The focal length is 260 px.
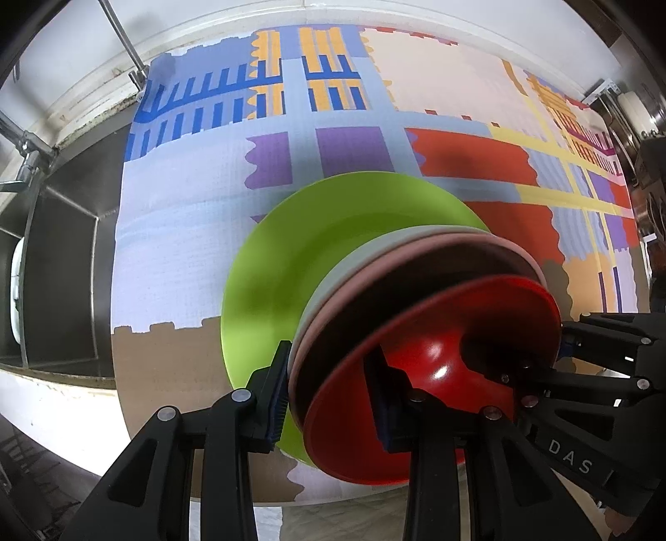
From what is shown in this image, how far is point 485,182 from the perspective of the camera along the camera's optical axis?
19.9 cm

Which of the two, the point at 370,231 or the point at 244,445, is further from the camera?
the point at 370,231

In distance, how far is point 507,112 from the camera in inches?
8.79

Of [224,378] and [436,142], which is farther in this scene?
[436,142]

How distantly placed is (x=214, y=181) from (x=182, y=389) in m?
0.17

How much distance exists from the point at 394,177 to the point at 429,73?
20.9 centimetres

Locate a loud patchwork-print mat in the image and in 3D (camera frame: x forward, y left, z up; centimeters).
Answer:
(200, 232), at (17.5, 10.0, 3.8)

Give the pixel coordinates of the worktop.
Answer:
(54, 416)

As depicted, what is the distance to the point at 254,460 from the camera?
15.2 cm

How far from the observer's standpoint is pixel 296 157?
0.619 feet

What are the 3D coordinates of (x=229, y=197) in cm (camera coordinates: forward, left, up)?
(18.1, 7.8, 6.7)

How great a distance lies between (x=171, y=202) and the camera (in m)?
0.18

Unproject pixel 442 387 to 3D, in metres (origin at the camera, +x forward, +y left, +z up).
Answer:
(0.132, -0.067, -0.062)

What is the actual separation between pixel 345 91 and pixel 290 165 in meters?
0.11

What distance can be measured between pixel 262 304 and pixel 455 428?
0.12m

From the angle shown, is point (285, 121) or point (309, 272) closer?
point (309, 272)

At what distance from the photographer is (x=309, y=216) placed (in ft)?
0.52

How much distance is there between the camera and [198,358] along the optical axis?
16.2cm

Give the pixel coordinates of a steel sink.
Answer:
(62, 266)

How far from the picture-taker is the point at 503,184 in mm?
201
